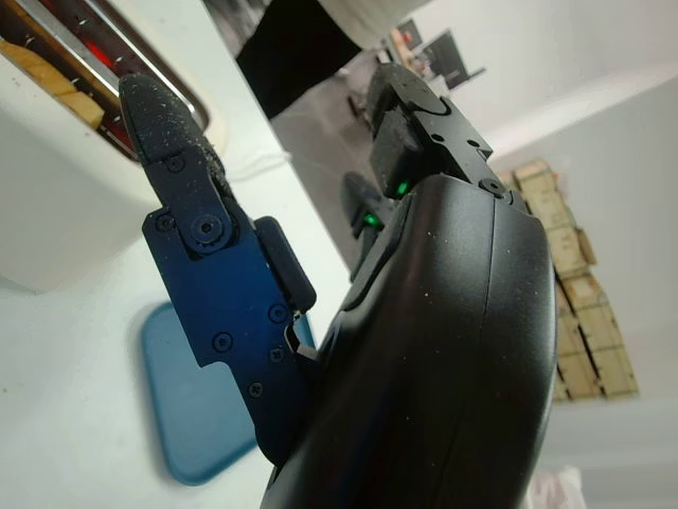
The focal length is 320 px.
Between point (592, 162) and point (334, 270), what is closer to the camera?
point (334, 270)

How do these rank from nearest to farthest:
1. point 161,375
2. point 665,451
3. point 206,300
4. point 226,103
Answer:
1. point 206,300
2. point 161,375
3. point 226,103
4. point 665,451

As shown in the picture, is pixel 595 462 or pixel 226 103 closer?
pixel 226 103

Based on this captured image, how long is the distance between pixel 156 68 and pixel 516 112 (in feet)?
10.775

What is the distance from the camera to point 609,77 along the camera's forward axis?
2510 mm

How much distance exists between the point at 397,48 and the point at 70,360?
3.256m

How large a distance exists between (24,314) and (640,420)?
361.1cm

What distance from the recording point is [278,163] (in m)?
0.566

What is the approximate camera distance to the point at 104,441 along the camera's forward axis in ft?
0.774

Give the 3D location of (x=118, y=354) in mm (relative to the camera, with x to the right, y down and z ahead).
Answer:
(-177, 87, 265)

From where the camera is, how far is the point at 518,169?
2.558 m

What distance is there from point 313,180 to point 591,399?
9.129ft

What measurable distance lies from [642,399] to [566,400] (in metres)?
0.527

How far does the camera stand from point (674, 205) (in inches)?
91.59

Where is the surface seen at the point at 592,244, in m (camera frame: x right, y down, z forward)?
(2.094, -0.048, 2.530)

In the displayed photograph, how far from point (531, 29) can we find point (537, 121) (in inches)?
29.35

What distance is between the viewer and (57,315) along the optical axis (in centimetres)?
24.2

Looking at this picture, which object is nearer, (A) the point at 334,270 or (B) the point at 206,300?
(B) the point at 206,300

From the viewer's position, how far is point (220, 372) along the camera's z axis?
13.16 inches

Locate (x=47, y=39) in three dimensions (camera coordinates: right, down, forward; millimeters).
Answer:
(-143, -106, 155)

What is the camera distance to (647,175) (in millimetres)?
2368

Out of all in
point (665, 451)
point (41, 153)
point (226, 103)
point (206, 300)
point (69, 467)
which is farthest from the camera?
point (665, 451)

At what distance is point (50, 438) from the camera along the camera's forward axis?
21.2 cm
